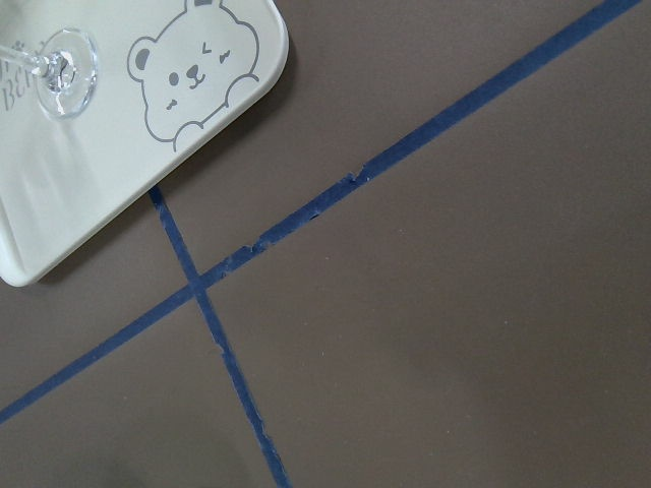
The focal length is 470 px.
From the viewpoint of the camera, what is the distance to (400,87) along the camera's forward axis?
0.258 metres

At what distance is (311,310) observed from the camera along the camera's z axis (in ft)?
0.919

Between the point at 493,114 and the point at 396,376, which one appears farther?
the point at 396,376

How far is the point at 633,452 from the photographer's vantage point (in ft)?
0.697

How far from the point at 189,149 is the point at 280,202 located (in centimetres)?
7.4

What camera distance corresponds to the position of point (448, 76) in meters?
0.248

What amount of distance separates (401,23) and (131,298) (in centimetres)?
25.7

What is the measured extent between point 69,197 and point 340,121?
231mm

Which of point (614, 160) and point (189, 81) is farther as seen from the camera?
point (189, 81)

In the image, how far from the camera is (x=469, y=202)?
0.797 feet

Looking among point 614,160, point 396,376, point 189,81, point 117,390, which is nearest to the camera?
point 614,160

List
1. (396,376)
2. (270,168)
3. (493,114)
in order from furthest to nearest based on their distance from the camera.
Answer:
(270,168) → (396,376) → (493,114)

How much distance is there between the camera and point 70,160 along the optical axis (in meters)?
0.366

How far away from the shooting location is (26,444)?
15.34 inches

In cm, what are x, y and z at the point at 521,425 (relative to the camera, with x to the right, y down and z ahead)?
(9.6, 9.1, 23.2)

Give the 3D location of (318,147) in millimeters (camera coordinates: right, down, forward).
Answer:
(-5, -56, 279)

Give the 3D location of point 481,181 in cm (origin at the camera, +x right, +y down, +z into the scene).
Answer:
(7.9, -3.1, 24.0)

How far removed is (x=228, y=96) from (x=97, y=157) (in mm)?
124

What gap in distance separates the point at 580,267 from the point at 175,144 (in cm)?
25.7

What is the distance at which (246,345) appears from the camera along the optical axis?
0.299 m

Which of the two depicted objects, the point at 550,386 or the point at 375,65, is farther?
the point at 375,65

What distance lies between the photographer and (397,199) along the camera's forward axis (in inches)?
10.19

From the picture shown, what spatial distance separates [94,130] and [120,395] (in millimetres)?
199
